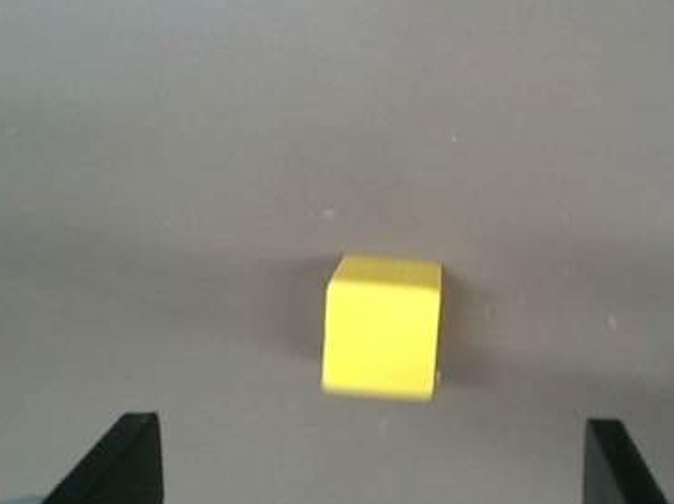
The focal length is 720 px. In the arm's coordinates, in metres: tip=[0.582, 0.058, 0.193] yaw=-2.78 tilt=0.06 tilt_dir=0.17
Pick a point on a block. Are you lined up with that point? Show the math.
Block: pixel (382, 300)
Where the gripper would land: (427, 251)
Gap right in the image ≈ -0.017 m
Gap up in the image ≈ -0.010 m
Image right, in the arm's axes = (cos(yaw), sin(yaw)) = (cos(-2.78), sin(-2.78)) = (-0.935, -0.354)
Image up, in the arm's axes = (-sin(yaw), cos(yaw)) = (0.354, -0.935)
Move = gap right · image right + gap up · image up = -0.017 · (-0.935, -0.354) + (-0.010) · (0.354, -0.935) = (0.012, 0.015) m
New position = tip + move = (0.582, 0.058) + (0.012, 0.015) = (0.594, 0.073) m
Length of the move = √(0.012² + 0.015²) = 0.019 m
Lined up (within 0.02 m)? 0.019 < 0.02, so yes
